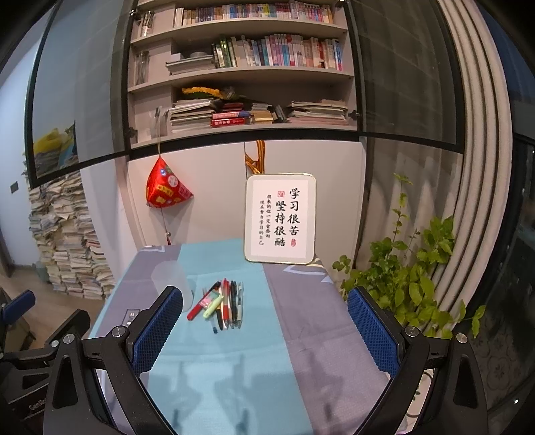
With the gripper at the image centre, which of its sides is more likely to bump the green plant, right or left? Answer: Right
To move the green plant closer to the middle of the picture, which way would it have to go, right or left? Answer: Left
